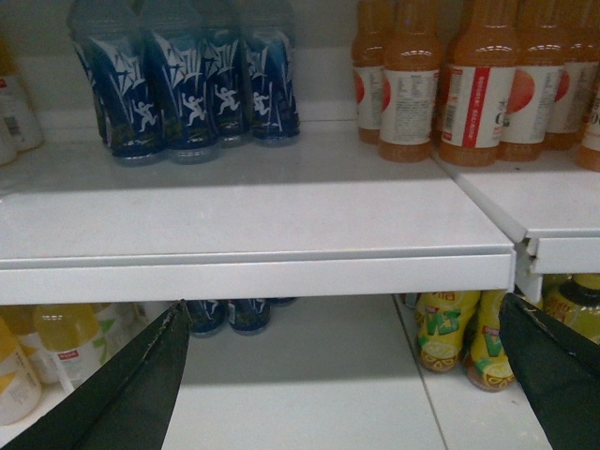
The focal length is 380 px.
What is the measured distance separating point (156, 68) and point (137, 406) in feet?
1.45

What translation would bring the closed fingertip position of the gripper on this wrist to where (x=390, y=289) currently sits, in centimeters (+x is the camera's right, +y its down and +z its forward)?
(5.7, 2.0, 20.1)

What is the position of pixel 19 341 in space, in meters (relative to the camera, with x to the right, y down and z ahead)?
(-0.372, 0.137, 0.481)

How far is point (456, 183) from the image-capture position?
0.40 metres

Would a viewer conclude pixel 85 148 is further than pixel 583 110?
Yes

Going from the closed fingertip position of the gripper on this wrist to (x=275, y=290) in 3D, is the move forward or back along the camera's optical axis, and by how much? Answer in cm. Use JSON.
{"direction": "forward", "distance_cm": 20.1}

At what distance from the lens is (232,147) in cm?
53.2

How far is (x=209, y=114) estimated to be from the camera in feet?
1.54

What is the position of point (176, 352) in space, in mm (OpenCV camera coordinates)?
(-31, 28, 89)

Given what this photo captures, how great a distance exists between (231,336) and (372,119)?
40.9cm

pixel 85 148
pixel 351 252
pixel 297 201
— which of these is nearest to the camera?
pixel 351 252

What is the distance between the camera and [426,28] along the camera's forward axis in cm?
39.9

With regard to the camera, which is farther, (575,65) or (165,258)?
(575,65)

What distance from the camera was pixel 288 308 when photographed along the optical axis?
68.2cm

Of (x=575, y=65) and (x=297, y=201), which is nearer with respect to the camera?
(x=297, y=201)

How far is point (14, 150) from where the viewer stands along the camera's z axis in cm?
50.8

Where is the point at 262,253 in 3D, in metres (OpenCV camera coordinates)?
(-0.035, 0.014, 0.293)

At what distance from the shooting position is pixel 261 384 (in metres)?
0.55

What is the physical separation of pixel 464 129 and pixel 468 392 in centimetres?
36.0

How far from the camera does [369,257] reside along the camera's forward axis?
0.972 ft

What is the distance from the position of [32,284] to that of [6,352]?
251 millimetres

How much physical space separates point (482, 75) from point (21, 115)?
0.59 m

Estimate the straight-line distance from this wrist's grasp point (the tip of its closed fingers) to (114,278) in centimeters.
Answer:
25.2

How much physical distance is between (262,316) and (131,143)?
0.33 metres

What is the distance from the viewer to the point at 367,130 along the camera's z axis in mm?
519

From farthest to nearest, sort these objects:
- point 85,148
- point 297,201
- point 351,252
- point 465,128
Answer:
1. point 85,148
2. point 465,128
3. point 297,201
4. point 351,252

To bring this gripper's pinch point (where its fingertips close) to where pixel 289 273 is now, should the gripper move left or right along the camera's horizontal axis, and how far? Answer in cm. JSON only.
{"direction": "left", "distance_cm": 2.4}
